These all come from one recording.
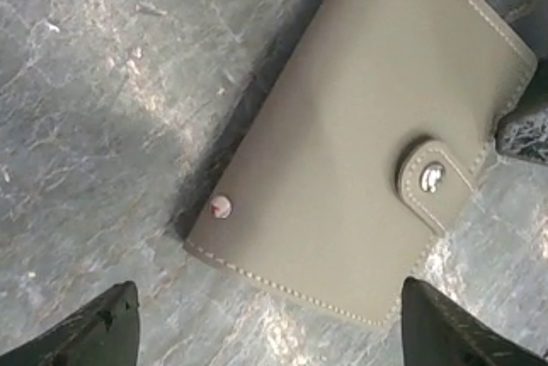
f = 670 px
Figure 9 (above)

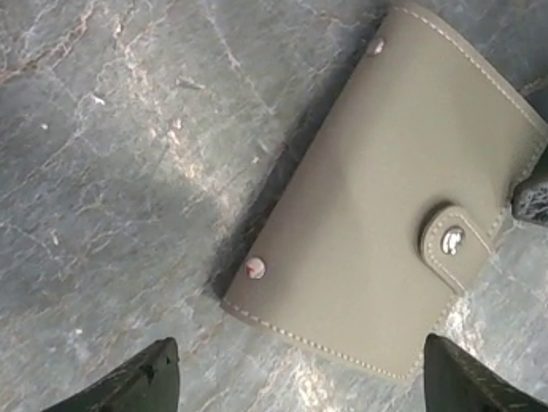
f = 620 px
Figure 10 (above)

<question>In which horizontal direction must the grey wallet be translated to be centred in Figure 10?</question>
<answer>left</answer>
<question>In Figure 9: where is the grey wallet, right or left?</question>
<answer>right</answer>
